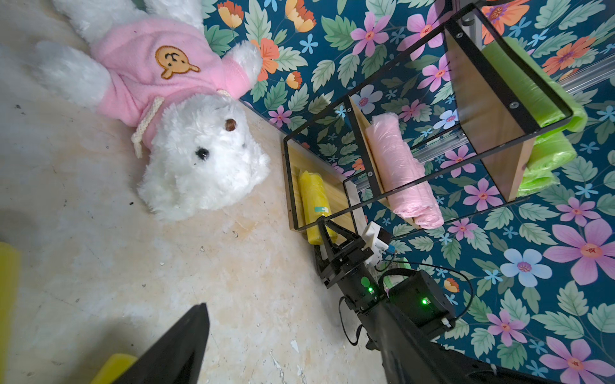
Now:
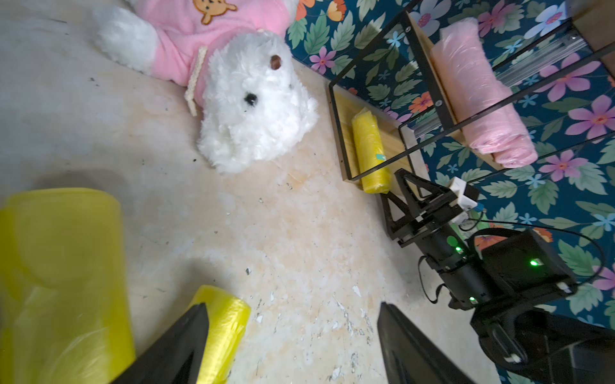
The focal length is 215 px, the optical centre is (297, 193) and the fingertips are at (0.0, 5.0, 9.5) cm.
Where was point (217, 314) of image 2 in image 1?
out of view
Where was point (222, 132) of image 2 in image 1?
[167, 180]
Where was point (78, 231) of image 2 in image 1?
out of view
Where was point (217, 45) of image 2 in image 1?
[174, 99]
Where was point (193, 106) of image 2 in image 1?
[139, 148]
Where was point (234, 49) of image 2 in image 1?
[191, 107]
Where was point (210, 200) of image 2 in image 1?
[143, 248]
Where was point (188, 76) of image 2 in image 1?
[139, 120]
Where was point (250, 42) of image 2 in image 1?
[208, 104]
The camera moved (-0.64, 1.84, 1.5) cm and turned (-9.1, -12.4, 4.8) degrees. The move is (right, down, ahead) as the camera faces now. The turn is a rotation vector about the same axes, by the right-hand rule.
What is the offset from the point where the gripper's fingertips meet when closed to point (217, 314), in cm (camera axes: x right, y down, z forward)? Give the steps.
In image 1: out of view, so can't triangulate
Depth by eye ≈ 16.2 cm
Right of the camera ≈ -6.0 cm
Down from the camera ≈ 8.5 cm
Offset = (right, down, depth) − fingertips = (-6.0, 8.5, 16.2) − (0.0, 5.0, 9.5) = (-6.0, 3.5, 6.7) cm
If I closed now, would that point be between the fingertips? no
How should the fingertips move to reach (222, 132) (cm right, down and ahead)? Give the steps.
In image 1: (167, 180)
Lens distortion: small, but non-square pixels can throw off triangulation
Depth by eye ≈ 21.8 cm
Right of the camera ≈ -7.6 cm
Down from the camera ≈ -5.8 cm
Offset = (right, down, depth) − fingertips = (-7.6, -5.8, 21.8) − (0.0, 5.0, 9.5) = (-7.6, -10.8, 12.3) cm
If I closed now, would that point be between the fingertips? no
